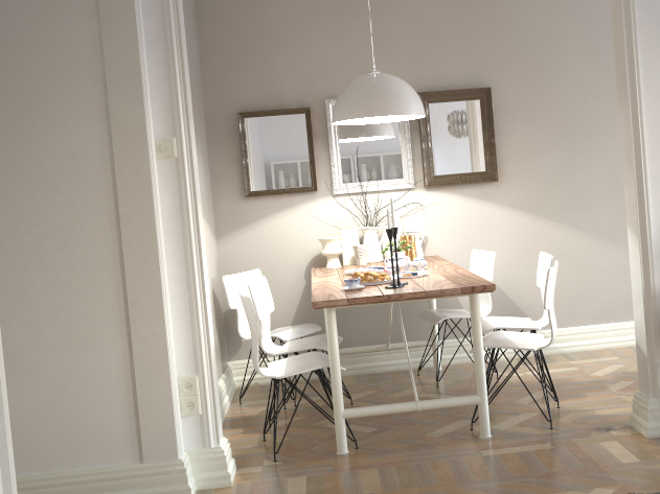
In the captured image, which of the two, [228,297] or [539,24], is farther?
[539,24]

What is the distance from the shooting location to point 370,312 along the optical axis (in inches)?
246

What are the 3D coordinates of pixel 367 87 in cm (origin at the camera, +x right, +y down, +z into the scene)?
(20, -87, 502)

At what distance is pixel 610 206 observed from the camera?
625 centimetres

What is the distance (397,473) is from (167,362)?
109 cm

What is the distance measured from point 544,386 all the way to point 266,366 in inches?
74.0

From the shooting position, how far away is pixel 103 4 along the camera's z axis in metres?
3.87

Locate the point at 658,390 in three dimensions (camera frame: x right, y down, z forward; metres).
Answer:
(1.50, 0.66, 4.15)

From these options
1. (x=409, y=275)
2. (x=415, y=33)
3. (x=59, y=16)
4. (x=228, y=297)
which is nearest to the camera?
(x=59, y=16)

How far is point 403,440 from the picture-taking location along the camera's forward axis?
4537mm

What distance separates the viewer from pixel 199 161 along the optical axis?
18.5 ft

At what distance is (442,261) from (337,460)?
5.86 feet

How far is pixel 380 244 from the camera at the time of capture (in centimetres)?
614

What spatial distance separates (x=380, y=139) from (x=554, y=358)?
1875 millimetres

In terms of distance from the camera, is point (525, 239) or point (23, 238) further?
point (525, 239)

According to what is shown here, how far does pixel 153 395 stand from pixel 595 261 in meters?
3.48

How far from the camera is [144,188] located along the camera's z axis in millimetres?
3923

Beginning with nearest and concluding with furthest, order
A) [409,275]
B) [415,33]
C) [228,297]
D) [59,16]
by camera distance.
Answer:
[59,16], [409,275], [228,297], [415,33]

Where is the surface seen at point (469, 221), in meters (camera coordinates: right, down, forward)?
(0.94, -0.17, 6.24)

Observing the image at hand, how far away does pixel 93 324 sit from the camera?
3.96 meters

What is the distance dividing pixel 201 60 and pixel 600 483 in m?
3.83

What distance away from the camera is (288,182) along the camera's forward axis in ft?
20.3
